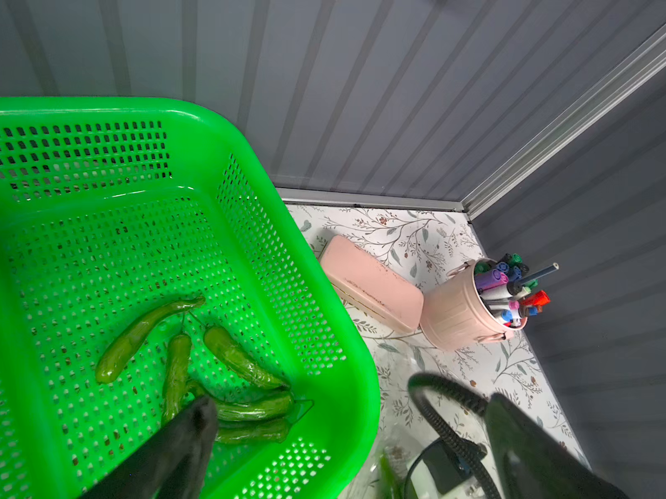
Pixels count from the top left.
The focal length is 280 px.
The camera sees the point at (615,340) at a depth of 44 cm.
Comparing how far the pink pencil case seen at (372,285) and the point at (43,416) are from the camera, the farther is the pink pencil case seen at (372,285).
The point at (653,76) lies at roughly 39 cm from the camera.
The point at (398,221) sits 51 cm from the camera.
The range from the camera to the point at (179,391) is 25 cm.
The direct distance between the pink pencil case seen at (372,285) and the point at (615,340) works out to 43 cm.
